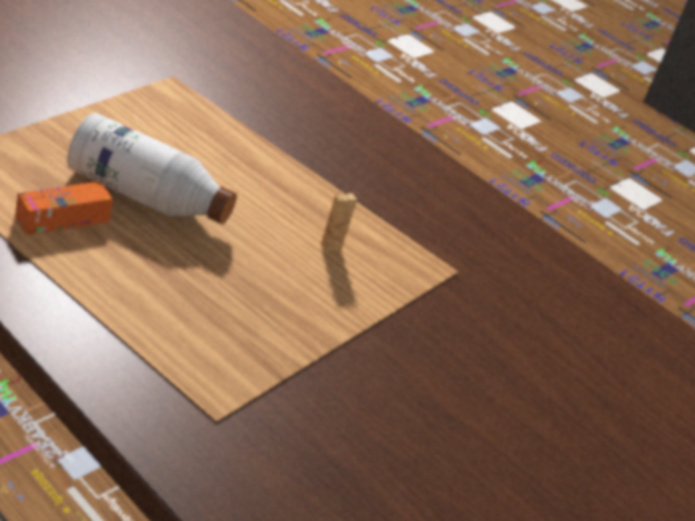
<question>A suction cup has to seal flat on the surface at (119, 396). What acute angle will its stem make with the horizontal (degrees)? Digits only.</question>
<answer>90</answer>
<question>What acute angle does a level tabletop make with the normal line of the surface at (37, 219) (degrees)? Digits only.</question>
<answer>1</answer>
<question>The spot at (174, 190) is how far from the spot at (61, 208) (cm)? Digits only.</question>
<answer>9.5</answer>
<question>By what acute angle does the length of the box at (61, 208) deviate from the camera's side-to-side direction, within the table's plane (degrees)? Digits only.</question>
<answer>33</answer>
